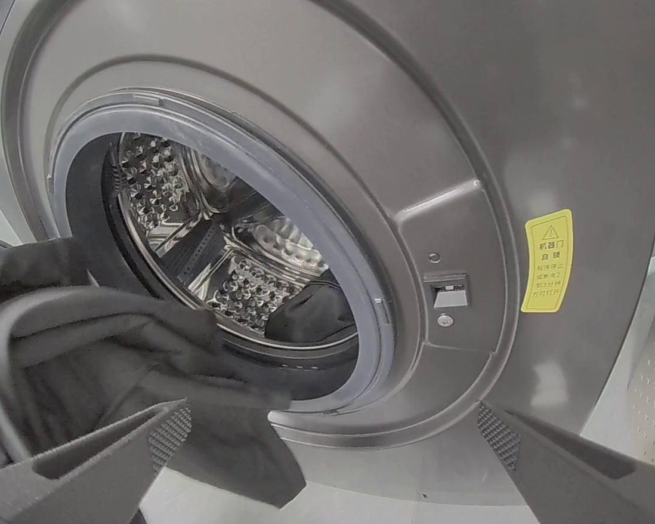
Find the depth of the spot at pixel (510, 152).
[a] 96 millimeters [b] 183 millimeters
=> [a] 96 millimeters
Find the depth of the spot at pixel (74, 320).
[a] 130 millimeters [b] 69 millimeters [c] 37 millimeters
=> [a] 130 millimeters
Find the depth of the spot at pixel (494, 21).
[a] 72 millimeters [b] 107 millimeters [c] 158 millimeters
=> [a] 72 millimeters
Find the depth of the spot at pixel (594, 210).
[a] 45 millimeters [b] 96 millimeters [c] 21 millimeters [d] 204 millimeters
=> [b] 96 millimeters
